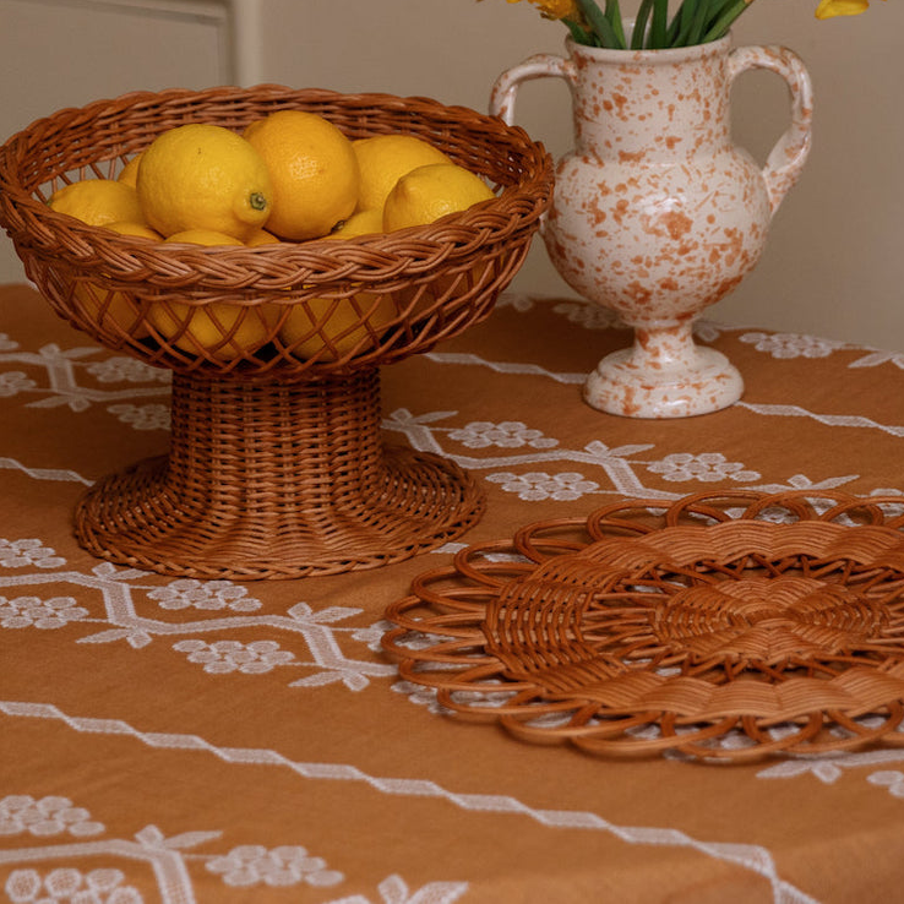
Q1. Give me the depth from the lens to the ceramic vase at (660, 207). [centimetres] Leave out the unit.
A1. 174.1

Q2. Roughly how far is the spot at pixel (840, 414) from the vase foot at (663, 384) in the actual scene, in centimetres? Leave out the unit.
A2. 10.2

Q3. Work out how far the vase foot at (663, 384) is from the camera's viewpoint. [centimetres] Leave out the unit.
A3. 179.3

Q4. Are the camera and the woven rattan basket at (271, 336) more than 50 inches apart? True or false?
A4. True

